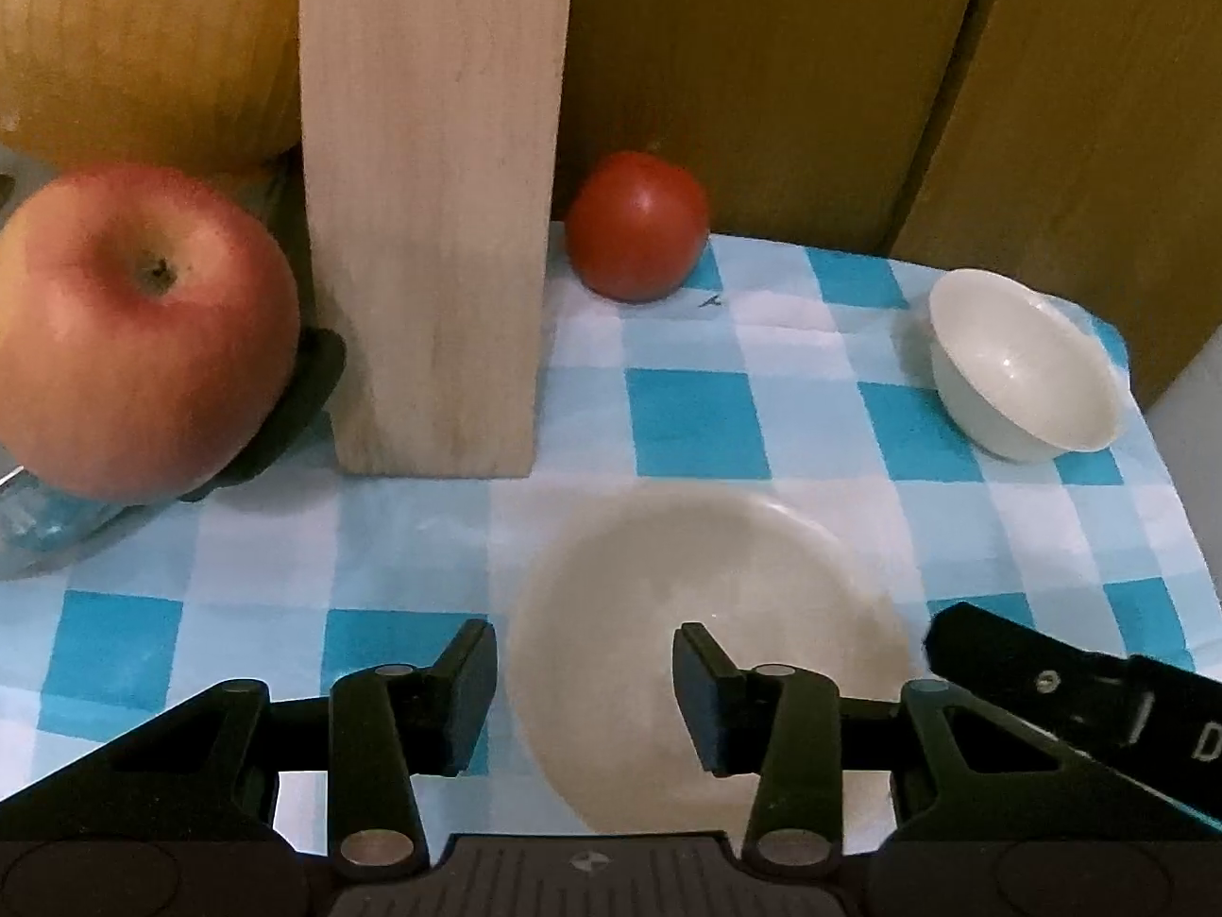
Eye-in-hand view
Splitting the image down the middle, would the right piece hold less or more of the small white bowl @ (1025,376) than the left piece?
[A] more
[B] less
[A] more
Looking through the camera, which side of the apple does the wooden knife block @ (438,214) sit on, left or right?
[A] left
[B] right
[B] right
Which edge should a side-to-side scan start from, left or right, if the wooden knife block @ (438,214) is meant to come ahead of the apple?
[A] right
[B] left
[A] right
